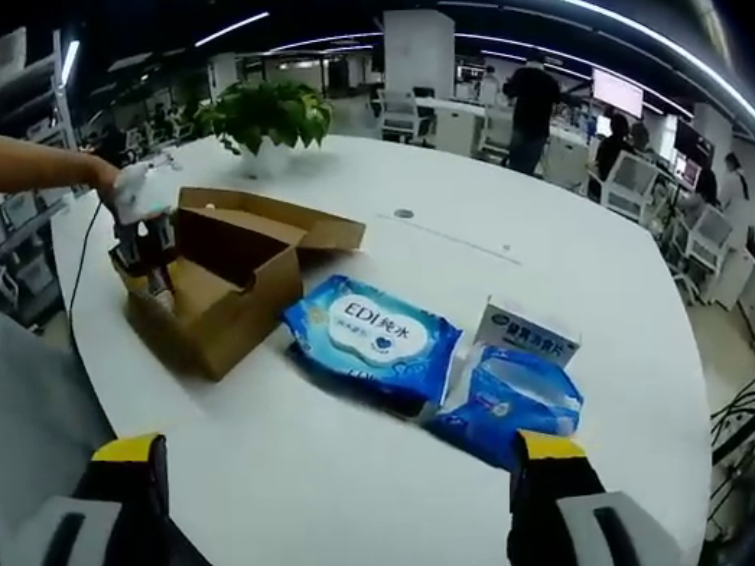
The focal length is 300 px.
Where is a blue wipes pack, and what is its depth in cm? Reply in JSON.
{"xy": [360, 332], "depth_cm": 30.8}
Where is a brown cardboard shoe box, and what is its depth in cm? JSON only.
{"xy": [236, 273], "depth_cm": 44.6}
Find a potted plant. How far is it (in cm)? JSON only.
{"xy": [260, 119], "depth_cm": 64.5}
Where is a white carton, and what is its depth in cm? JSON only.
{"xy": [507, 325], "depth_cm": 28.8}
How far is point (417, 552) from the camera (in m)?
0.176
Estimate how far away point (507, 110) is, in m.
2.182
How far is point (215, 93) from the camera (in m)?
4.875
